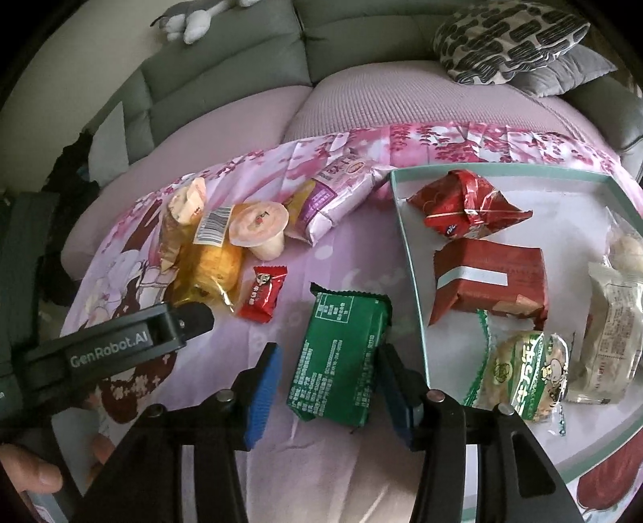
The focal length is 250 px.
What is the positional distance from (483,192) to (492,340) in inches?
3.45

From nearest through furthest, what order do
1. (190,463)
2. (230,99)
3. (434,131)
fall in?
(190,463)
(434,131)
(230,99)

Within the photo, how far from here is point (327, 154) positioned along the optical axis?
26.6 centimetres

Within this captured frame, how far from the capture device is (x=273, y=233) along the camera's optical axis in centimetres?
17.2

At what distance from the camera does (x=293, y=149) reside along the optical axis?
0.298 meters

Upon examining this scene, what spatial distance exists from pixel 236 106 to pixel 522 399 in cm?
90.6

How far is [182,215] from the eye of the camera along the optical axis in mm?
182

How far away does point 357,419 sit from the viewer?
96mm

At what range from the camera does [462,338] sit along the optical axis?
126mm

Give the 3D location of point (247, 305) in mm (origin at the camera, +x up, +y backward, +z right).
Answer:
(-16, -172, -56)

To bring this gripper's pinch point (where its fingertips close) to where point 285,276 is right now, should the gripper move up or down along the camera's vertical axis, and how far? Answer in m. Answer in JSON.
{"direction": "up", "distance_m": 0.041}

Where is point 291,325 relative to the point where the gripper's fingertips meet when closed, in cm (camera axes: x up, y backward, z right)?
(0.9, -3.5, -2.5)

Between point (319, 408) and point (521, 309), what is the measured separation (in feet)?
0.393

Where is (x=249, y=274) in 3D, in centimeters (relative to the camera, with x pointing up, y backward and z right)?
(0.8, -19.1, -6.1)

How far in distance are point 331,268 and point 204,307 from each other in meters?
0.093

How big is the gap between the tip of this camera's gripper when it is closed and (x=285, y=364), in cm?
3.7

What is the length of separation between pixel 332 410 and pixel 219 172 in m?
0.347

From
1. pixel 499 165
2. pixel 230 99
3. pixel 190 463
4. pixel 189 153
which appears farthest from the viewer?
pixel 230 99

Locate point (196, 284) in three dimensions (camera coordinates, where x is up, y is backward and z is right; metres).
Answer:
(0.000, -0.171, -0.099)

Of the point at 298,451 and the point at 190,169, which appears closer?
the point at 298,451

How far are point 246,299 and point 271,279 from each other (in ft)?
0.079

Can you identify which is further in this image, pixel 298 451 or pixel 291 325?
pixel 291 325

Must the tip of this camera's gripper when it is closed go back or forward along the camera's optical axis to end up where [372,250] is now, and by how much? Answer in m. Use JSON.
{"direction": "forward", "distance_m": 0.049}

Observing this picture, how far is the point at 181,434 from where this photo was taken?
0.197 feet

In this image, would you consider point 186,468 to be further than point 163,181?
No

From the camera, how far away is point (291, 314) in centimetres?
16.8

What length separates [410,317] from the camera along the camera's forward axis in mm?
146
